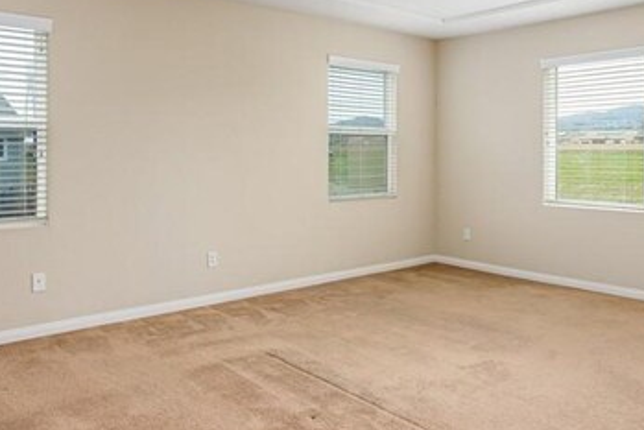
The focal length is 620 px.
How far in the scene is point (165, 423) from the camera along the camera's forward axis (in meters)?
3.00

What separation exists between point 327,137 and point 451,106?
1.59 metres

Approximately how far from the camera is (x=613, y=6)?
496 cm

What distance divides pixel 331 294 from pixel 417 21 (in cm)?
269

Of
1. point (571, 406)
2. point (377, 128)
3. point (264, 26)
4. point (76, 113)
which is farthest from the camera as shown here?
point (377, 128)

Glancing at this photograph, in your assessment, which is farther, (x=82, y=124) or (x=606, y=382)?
(x=82, y=124)

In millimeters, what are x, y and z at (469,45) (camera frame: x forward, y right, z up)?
(6317, 1561, 1792)

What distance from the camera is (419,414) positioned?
9.87 ft

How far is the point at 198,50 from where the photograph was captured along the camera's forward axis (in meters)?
4.94

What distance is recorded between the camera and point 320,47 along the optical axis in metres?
5.70

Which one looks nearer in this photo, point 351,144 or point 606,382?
point 606,382

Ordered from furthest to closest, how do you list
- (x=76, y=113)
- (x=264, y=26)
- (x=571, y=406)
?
(x=264, y=26) > (x=76, y=113) > (x=571, y=406)

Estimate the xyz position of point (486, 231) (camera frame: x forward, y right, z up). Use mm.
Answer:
(6326, 1703, -162)

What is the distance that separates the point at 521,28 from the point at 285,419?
4.49m

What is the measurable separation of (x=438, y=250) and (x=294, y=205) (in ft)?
6.70

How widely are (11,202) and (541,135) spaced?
14.5ft

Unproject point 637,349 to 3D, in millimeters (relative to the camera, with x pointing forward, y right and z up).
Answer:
(3834, 1984, -840)

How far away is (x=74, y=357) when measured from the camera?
12.9 ft

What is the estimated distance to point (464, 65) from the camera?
21.0ft

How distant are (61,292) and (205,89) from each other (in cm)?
183

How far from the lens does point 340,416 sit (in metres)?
3.02

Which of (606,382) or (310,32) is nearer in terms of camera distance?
(606,382)

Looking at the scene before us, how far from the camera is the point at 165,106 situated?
4799 millimetres
